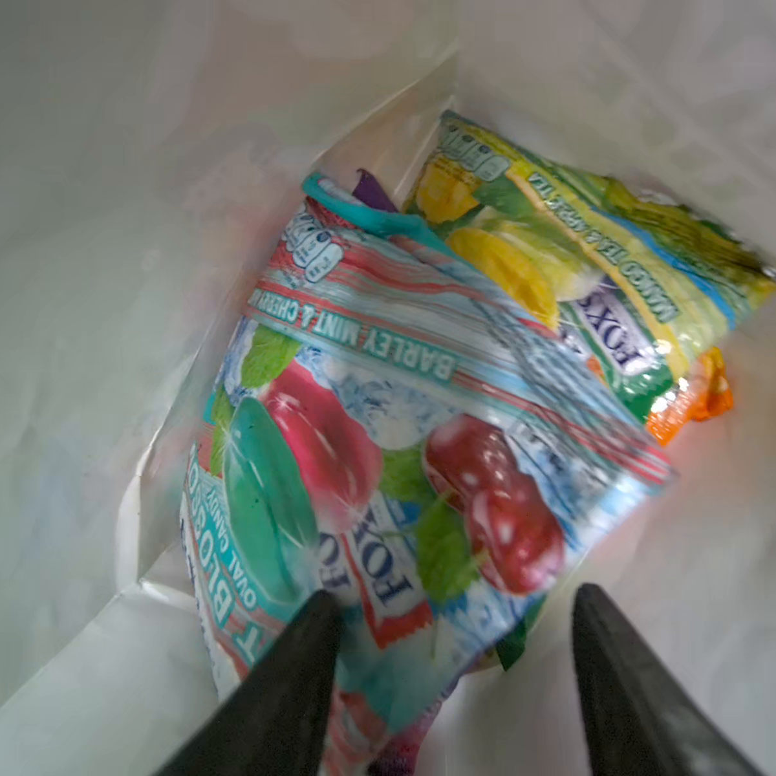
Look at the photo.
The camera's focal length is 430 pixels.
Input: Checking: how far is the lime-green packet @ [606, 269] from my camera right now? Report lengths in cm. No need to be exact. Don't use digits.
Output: twelve centimetres
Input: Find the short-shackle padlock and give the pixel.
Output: short-shackle padlock not visible
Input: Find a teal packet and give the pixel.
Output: [404, 416]
